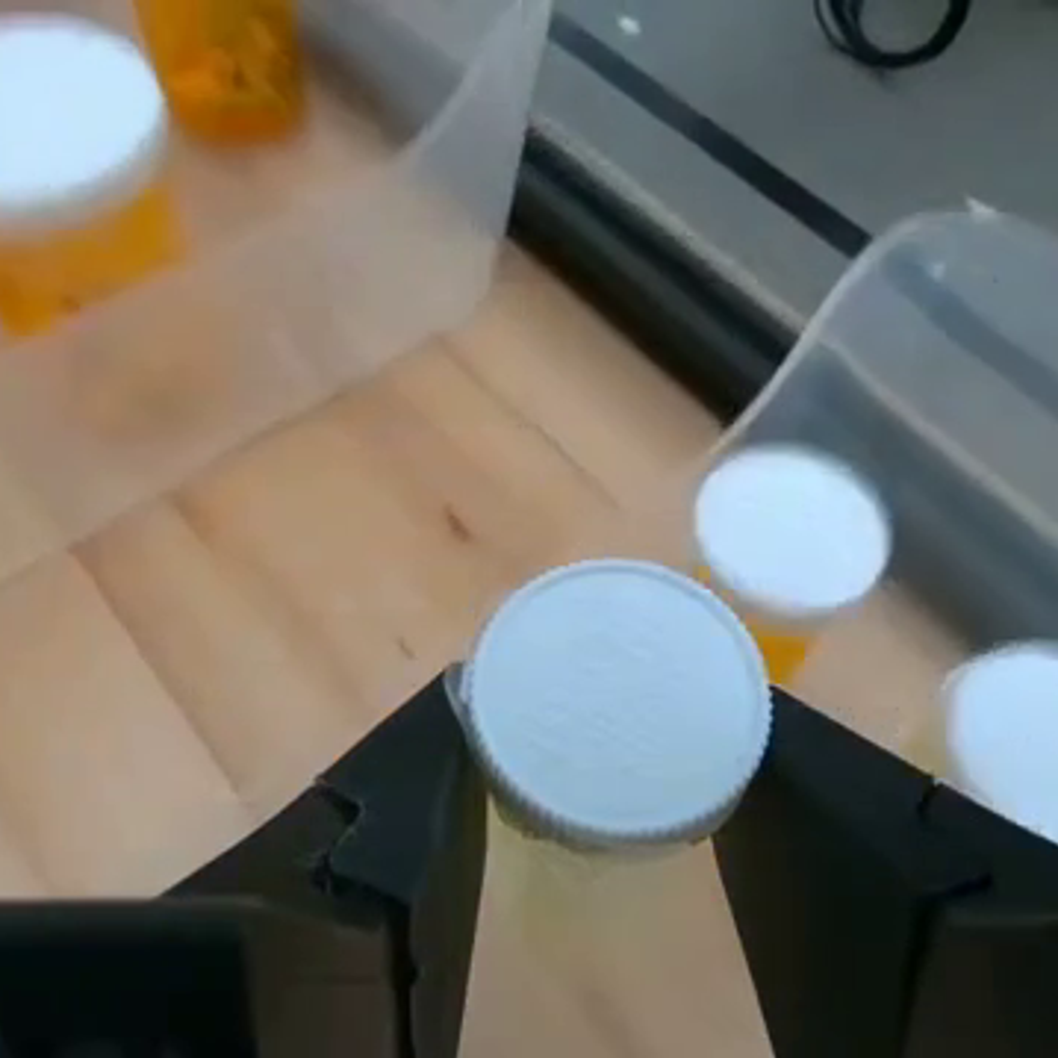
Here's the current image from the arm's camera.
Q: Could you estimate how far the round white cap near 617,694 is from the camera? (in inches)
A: Somewhere near 3.3 inches.
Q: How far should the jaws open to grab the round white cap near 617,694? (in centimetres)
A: Looks like 2.6 centimetres.
